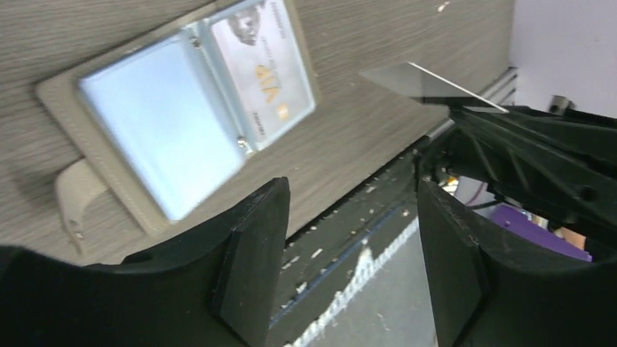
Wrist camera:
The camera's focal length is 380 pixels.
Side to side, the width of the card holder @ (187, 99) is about 9.8 cm.
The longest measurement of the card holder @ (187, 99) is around 15.5 cm.
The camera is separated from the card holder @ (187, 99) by 21.4 cm.
